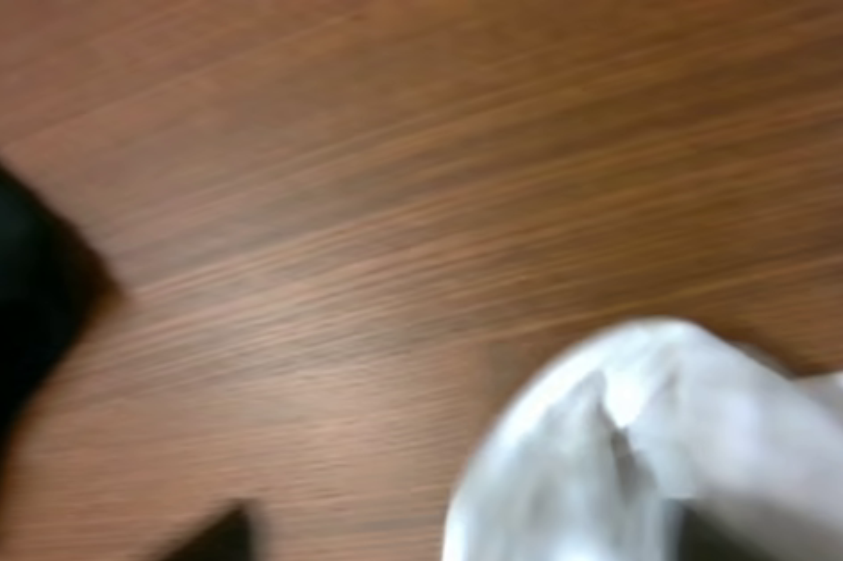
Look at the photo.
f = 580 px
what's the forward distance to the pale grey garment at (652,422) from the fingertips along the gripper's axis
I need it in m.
0.058 m

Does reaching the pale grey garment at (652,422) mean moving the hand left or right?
right

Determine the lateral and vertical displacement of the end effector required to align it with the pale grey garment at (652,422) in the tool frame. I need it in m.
right 0.050 m and down 0.021 m

